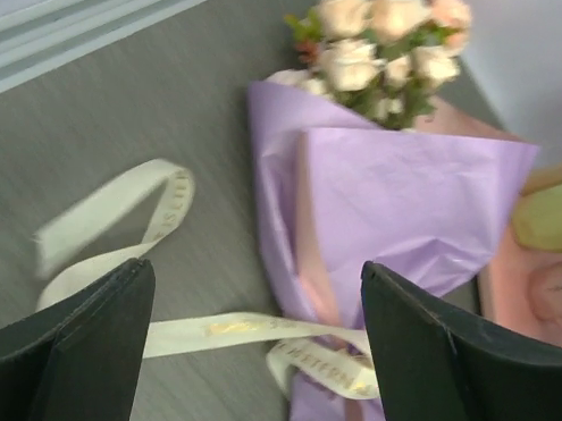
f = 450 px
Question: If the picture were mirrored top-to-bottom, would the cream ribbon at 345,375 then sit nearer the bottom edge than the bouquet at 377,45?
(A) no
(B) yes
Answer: A

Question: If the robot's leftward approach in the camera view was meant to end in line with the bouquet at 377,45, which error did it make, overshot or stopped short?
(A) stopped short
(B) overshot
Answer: B

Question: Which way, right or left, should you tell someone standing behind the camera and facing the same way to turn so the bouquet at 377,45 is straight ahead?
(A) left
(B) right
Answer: B

